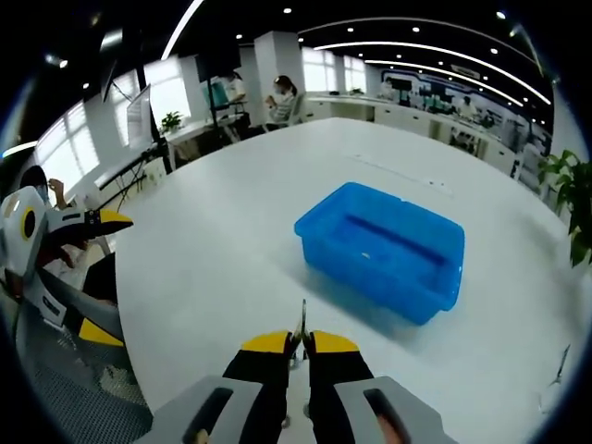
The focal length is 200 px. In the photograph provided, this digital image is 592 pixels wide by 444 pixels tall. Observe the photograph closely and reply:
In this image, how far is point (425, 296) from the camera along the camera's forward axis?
0.12 metres

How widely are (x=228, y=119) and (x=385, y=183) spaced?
6.483 ft

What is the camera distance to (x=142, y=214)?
35.8cm

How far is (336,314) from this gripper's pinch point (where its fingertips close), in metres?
0.06

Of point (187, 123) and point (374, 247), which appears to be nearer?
point (374, 247)

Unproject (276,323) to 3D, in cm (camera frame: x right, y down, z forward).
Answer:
(-2.1, 8.0, 16.9)

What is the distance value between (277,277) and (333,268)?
0.204 ft

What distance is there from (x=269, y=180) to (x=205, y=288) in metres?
0.25

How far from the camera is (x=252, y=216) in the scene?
0.29 meters

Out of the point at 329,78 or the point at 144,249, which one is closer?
the point at 144,249

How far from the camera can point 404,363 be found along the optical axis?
12.4cm

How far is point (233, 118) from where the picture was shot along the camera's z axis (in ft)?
5.72

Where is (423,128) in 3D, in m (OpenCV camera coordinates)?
(1.486, -1.295, 1.711)

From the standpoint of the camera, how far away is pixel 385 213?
23.0 cm

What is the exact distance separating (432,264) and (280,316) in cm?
18.4

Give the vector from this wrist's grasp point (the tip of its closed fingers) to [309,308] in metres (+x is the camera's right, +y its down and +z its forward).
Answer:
(0.007, 0.007, 0.053)

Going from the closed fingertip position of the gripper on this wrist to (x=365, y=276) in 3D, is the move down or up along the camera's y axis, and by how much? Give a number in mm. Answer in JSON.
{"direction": "up", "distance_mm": 28}

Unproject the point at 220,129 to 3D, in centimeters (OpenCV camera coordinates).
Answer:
(-85.5, -117.9, 180.6)

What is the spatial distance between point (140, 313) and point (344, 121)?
1.06m

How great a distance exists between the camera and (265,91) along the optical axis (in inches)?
123.52

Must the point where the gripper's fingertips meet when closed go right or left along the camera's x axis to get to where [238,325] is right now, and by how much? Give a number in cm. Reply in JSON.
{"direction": "left", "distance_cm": 6.2}

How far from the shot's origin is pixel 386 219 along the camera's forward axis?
0.23 metres

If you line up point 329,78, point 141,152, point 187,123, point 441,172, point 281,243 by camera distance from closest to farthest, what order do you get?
point 281,243 < point 441,172 < point 141,152 < point 187,123 < point 329,78

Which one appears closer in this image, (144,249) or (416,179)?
(144,249)

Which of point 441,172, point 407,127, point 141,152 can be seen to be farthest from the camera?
point 407,127

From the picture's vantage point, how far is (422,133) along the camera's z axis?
1762mm

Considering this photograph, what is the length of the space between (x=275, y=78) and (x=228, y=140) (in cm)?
217.2
